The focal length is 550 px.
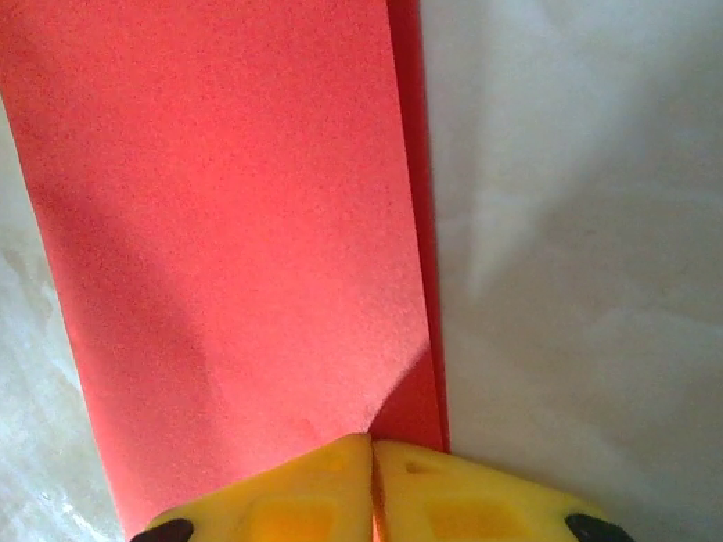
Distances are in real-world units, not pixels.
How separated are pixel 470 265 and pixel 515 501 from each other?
0.103 ft

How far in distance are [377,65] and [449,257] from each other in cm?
2.3

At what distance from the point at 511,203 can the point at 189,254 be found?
61 mm

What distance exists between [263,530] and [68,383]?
3.73 inches

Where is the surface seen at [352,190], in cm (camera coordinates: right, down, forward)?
(-0.1, -1.0, 7.0)

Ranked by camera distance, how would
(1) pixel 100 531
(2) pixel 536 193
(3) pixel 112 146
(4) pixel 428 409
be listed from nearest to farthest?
(2) pixel 536 193
(4) pixel 428 409
(3) pixel 112 146
(1) pixel 100 531

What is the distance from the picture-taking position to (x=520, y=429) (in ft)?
0.218

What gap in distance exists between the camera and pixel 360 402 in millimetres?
83

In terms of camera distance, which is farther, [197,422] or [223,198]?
[197,422]

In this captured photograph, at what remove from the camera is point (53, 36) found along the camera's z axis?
0.308 ft

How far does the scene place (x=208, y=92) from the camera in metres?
0.079

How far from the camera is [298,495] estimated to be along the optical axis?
71mm

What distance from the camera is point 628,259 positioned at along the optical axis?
0.168 feet

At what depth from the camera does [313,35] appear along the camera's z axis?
0.065m

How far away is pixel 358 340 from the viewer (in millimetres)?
80

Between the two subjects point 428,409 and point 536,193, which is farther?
point 428,409

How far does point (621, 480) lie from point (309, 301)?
0.156ft

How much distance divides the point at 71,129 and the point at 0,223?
0.042 meters

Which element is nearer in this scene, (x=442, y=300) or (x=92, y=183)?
(x=442, y=300)

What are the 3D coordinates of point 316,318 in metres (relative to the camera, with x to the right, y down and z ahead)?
(-0.007, 0.007, 0.083)

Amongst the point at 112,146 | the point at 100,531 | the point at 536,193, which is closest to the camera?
the point at 536,193

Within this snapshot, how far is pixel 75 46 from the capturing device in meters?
0.092

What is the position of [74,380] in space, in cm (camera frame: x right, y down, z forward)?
(-7.1, 2.7, 13.8)
